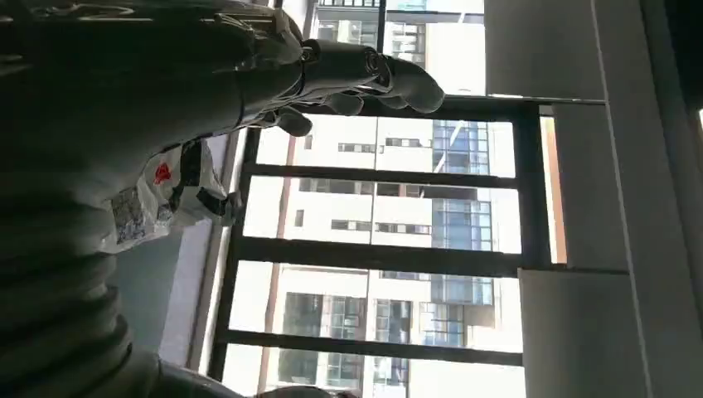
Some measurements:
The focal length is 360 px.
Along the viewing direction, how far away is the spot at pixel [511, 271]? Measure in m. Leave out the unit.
2.269
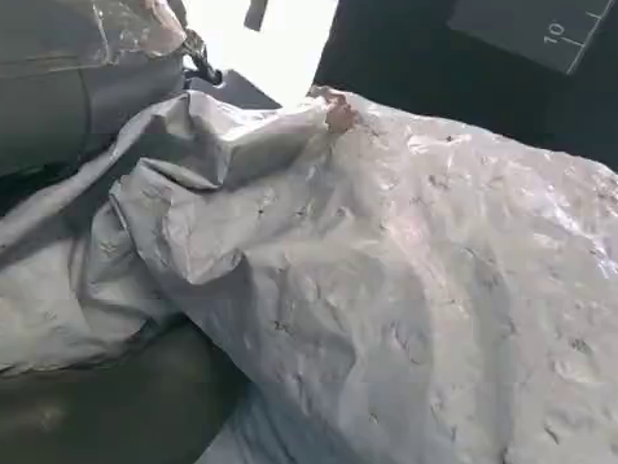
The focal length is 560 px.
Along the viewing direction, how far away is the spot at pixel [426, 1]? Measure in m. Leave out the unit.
0.209
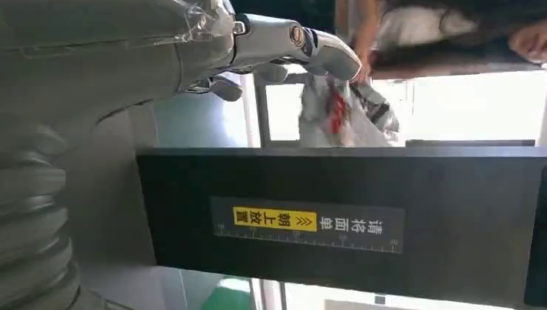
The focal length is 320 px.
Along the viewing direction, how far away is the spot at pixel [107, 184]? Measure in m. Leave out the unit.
0.319
